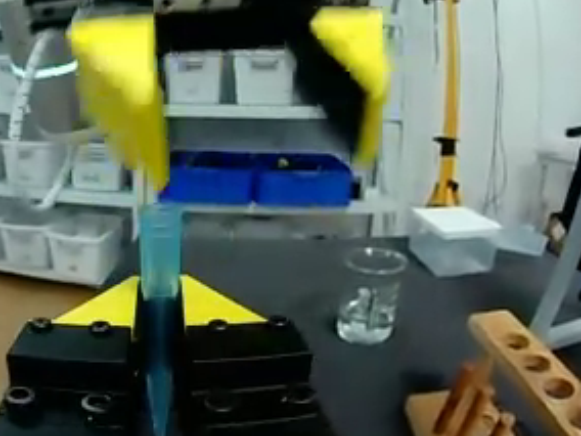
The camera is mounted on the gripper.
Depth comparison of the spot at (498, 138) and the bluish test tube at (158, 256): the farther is the spot at (498, 138).
